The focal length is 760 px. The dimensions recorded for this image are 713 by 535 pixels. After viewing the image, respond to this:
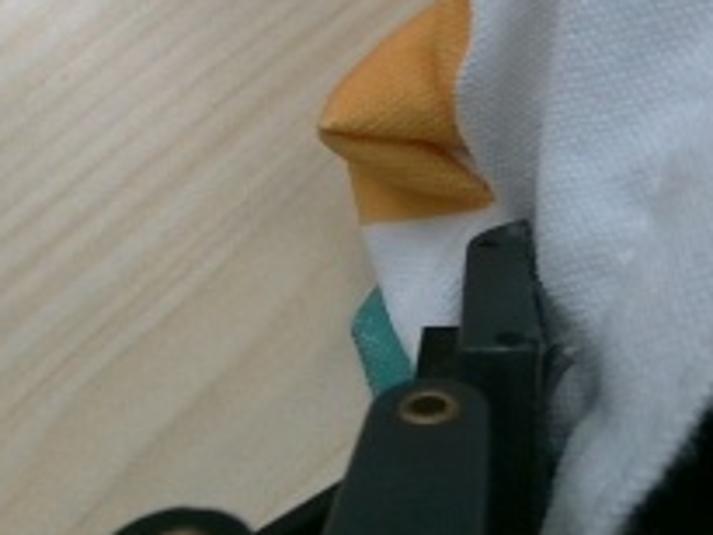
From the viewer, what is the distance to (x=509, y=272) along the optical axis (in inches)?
3.58

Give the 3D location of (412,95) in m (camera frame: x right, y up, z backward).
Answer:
(0.009, 0.028, -0.122)

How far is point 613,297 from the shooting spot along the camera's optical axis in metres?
0.087

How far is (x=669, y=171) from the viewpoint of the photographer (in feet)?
0.276

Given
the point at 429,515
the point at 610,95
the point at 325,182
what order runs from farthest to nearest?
the point at 325,182
the point at 610,95
the point at 429,515

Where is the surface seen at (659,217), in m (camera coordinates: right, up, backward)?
(0.036, 0.006, -0.084)

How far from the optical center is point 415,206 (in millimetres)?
140

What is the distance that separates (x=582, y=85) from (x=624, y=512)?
0.050 meters

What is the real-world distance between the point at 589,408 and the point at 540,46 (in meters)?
0.050

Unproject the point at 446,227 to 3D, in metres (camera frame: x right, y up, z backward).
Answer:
(0.017, 0.007, -0.135)

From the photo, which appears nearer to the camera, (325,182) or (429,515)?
(429,515)

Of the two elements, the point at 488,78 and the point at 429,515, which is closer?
the point at 429,515

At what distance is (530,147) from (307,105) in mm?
76

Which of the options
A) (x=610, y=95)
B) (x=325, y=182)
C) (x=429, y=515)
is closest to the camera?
(x=429, y=515)

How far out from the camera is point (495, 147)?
0.372ft

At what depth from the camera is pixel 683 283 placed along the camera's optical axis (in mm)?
77

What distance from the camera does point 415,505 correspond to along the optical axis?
0.060m

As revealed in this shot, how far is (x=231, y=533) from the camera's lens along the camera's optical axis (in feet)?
0.205

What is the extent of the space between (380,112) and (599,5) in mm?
47

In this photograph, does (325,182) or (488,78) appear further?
(325,182)

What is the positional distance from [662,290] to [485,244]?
28mm

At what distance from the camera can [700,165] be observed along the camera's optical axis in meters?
0.080

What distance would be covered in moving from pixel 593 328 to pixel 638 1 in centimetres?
4.0
